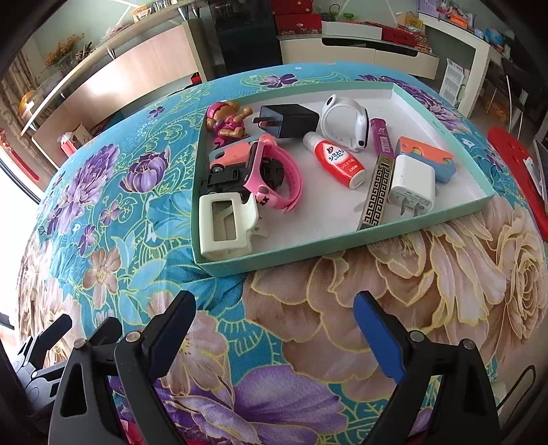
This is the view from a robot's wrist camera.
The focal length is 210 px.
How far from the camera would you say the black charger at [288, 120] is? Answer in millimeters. 180 mm.
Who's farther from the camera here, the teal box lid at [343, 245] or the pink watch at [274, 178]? The pink watch.
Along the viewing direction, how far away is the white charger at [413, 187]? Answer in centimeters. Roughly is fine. 14 cm.
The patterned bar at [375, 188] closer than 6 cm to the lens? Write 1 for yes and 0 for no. 0
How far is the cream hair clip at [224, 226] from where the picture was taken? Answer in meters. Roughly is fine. 0.15 m.
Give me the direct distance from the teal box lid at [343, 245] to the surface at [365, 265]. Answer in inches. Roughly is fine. 1 in.
